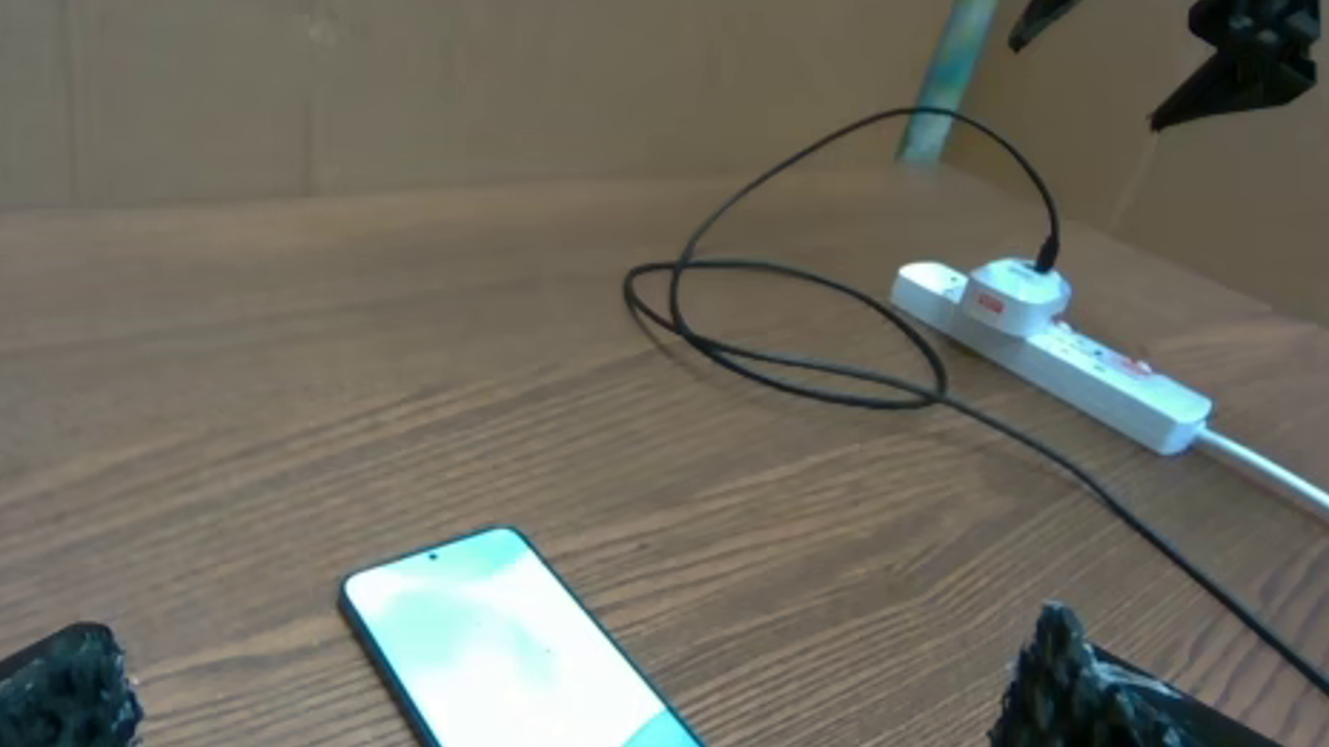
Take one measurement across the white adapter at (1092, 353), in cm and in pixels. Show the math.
Actual size ≈ 19.7 cm
Edges: (930, 264), (1208, 418)
Apparent size = √((1208 − 930)² + (418 − 264)²) = 318 px
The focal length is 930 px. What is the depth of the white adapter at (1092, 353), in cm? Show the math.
Distance = focal length × actual size / apparent size = 930 × 19.7 / 318 = 57.6 cm
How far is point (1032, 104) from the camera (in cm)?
97.3
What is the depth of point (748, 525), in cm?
41.2
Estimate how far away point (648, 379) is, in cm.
50.8
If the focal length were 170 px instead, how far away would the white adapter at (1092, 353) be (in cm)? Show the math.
Distance = focal length × actual size / apparent size = 170 × 19.7 / 318 = 10.5 cm
